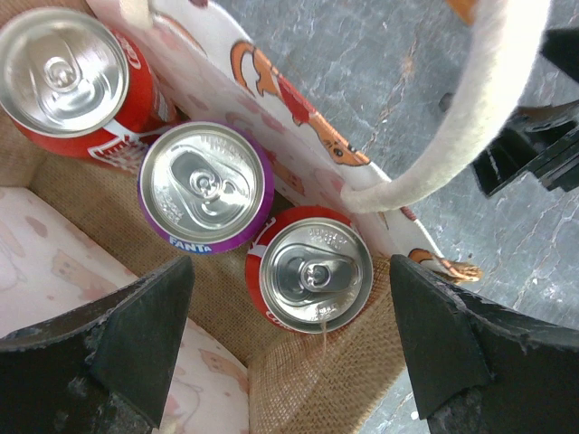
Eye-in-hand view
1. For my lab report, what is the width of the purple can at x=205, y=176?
About 2.3 inches.
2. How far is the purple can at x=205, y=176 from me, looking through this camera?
About 6.1 inches.
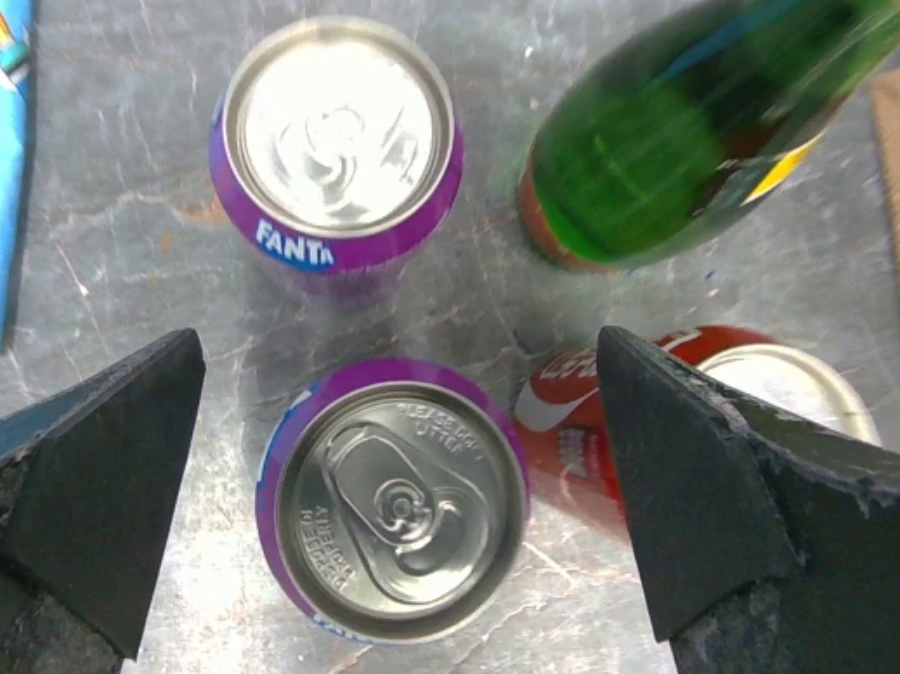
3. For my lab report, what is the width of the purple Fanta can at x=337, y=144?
About 2.4 inches.
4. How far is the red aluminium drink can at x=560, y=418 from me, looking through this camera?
About 7.8 inches.
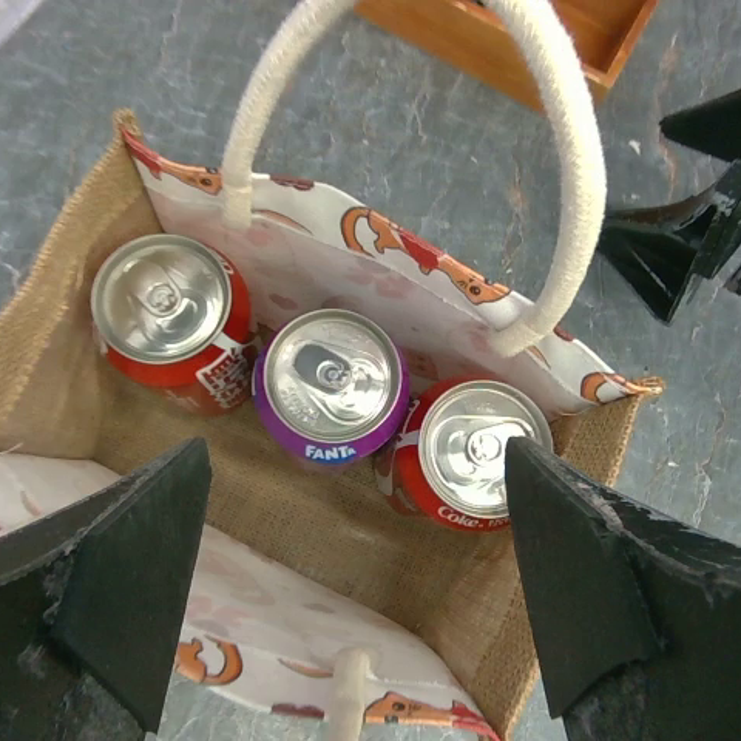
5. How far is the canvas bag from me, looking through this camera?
About 8.5 inches.
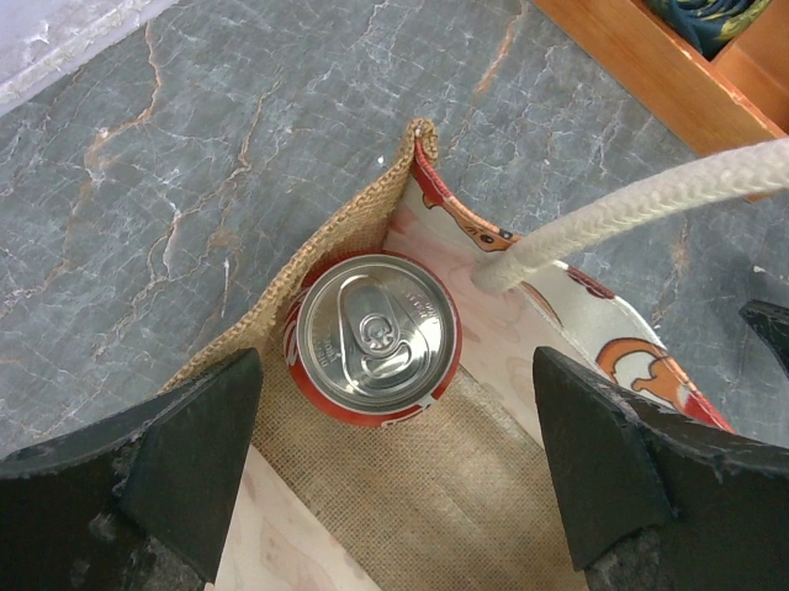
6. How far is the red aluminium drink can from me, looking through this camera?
About 6.4 inches.
